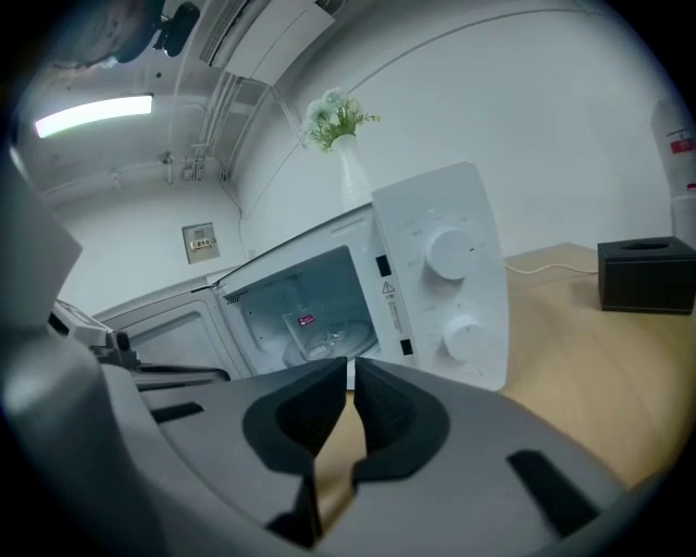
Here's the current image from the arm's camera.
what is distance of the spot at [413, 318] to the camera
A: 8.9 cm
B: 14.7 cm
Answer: B
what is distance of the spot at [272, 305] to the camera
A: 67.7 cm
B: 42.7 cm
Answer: B
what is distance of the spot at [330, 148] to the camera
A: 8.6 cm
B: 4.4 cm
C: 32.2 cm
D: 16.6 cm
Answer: C
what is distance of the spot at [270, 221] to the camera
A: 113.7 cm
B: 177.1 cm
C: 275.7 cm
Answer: B
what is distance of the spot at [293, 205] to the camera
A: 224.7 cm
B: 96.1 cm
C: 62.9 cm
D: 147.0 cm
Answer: D
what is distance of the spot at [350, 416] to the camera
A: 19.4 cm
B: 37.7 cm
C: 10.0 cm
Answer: A
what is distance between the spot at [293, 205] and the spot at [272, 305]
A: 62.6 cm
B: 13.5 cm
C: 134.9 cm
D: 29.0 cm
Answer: C
